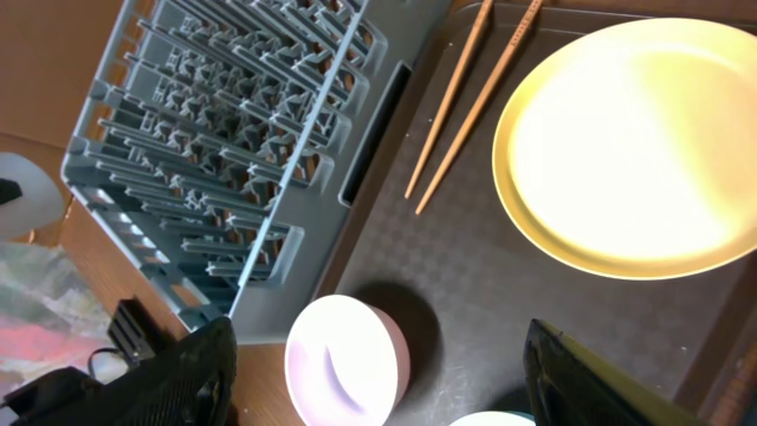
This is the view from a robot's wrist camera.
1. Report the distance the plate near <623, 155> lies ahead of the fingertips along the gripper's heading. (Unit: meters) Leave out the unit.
0.200
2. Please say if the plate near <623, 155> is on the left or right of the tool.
right
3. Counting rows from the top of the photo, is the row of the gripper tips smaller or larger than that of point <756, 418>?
smaller
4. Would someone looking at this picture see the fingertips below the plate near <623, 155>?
yes
